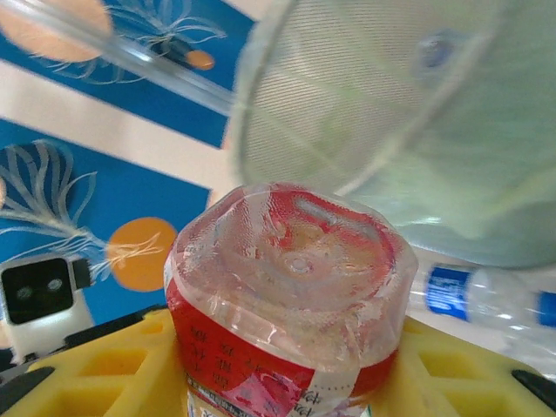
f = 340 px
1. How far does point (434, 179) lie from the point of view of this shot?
15.9 cm
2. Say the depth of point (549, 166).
16.5 cm
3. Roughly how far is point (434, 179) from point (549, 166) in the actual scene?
6.0 cm
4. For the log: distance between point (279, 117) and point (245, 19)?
39.2 cm
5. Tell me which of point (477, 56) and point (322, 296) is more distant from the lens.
Point (477, 56)
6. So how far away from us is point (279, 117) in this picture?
35.3 cm
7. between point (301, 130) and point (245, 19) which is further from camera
Point (245, 19)
